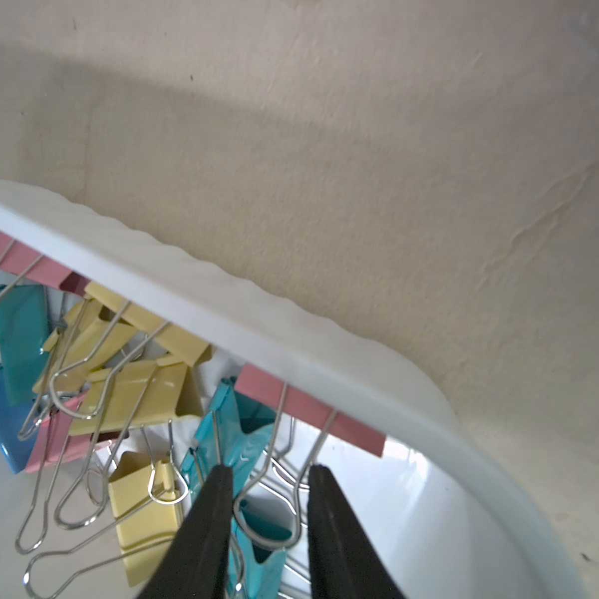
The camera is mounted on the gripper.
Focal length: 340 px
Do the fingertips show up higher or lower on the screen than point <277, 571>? The fingertips are higher in the picture.
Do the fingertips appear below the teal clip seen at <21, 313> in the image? Yep.
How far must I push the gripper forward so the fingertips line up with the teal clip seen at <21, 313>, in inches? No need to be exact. About 3 inches.
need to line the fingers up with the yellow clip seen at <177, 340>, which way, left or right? For the yellow clip seen at <177, 340>, it's left.
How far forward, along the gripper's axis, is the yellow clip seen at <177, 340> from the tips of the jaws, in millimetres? The yellow clip seen at <177, 340> is 42 millimetres ahead.
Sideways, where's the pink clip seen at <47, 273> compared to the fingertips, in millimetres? 94 millimetres left, roughly.
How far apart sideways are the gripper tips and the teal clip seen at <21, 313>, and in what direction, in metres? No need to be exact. That's 0.11 metres left.
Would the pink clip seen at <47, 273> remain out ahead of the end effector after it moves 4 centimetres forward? Yep
